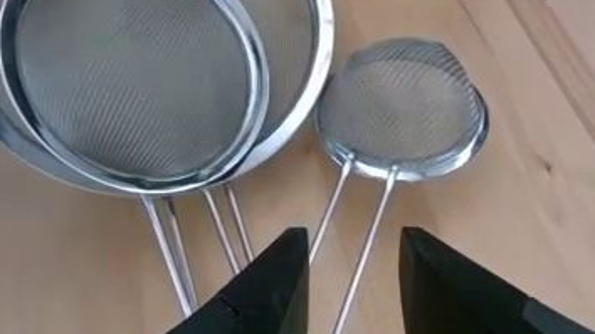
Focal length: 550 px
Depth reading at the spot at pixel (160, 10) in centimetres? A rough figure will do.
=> ~26 centimetres.
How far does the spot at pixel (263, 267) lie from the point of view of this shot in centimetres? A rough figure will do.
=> ~9 centimetres.
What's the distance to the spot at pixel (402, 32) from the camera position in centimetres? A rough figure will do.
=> ~33 centimetres.
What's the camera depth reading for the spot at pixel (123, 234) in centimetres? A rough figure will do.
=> ~27 centimetres.
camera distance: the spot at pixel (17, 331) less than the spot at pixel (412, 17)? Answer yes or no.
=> Yes.
